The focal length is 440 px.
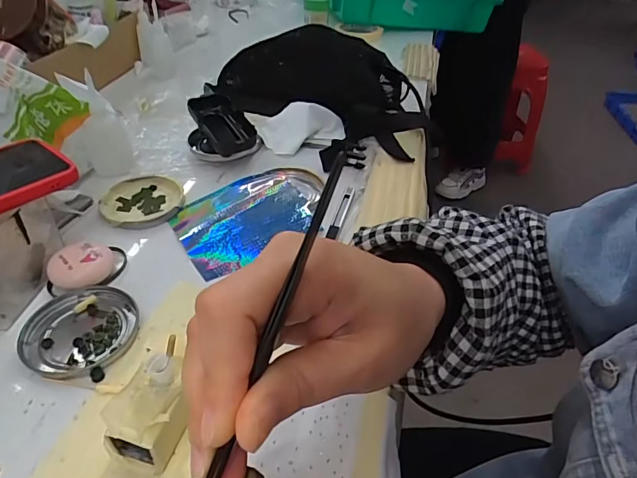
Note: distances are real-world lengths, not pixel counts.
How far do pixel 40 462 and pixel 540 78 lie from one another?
2008 mm

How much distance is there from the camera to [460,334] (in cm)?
22.7

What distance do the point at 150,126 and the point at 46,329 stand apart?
0.34m

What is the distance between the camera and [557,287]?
31.8cm

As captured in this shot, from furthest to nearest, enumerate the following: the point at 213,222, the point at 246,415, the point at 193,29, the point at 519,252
the point at 193,29
the point at 213,222
the point at 519,252
the point at 246,415

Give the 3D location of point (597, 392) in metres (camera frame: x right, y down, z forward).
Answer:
(0.157, 0.086, 0.249)

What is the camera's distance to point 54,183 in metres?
0.34

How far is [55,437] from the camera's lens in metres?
0.27

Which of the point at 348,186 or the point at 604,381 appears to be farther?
the point at 348,186

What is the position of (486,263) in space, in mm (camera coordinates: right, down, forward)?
(92, 13, 243)

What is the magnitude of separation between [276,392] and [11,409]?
0.798 ft

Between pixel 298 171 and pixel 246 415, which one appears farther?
pixel 298 171

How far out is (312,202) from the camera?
462 mm

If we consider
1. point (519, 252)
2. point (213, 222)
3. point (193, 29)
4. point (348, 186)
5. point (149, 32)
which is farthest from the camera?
point (193, 29)

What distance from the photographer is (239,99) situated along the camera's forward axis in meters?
0.62

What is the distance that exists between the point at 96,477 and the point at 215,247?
201 mm

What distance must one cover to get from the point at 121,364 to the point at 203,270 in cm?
10.3

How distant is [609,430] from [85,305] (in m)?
0.36

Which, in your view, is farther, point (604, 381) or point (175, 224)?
point (175, 224)

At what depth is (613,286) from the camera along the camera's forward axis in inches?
10.64

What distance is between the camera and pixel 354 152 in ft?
1.70

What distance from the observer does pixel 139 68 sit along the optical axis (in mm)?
753

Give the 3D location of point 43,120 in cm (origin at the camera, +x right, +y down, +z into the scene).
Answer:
(-27.6, -11.9, 44.3)
